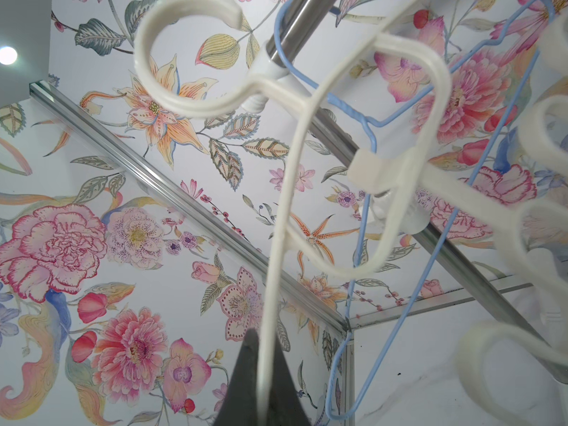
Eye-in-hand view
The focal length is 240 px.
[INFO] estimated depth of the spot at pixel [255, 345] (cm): 8.3
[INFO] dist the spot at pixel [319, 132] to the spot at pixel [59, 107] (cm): 58.5
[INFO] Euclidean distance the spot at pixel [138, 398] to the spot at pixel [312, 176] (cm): 47.4
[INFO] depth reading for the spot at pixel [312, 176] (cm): 48.0
